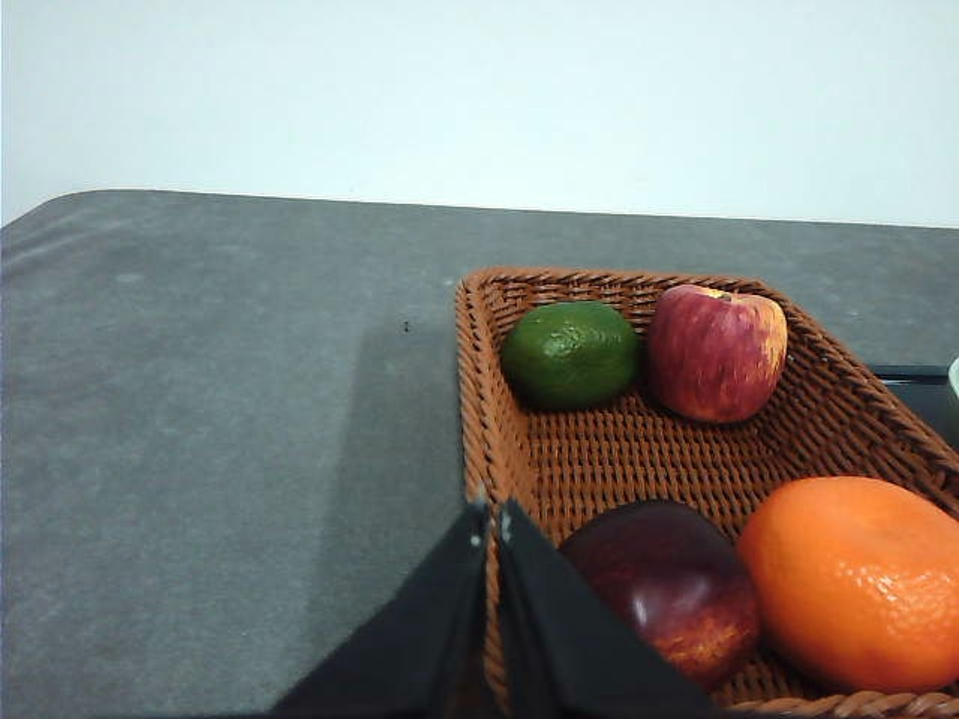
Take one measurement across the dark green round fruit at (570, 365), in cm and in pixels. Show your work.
Actual size ≈ 5.8 cm
Edge pixels: (567, 301), (573, 410)
Size in the image = √((573 − 567)² + (410 − 301)²) = 109 px
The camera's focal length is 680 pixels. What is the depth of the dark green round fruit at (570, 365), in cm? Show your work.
Distance from the camera = focal length × actual size ÷ size in the image = 680 × 5.8 ÷ 109 = 36.2 cm
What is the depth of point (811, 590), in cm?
21.3
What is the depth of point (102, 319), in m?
0.452
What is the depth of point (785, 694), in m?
0.231
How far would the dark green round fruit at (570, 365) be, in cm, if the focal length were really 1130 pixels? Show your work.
Distance from the camera = focal length × actual size ÷ size in the image = 1130 × 5.8 ÷ 109 = 60.1 cm
